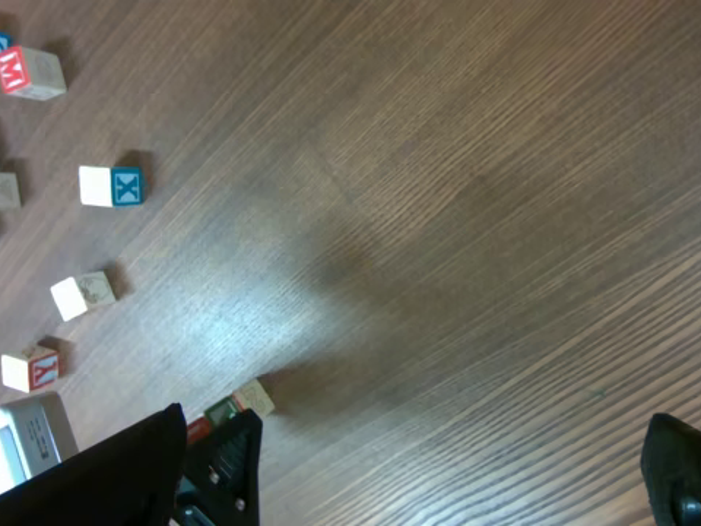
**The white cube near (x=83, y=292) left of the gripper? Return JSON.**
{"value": true}

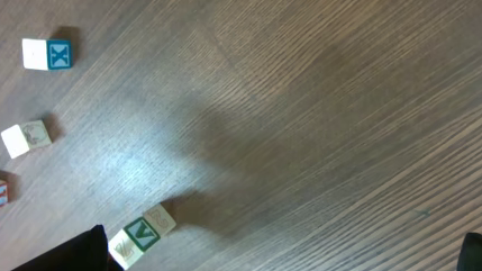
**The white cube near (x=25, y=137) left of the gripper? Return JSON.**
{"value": true}

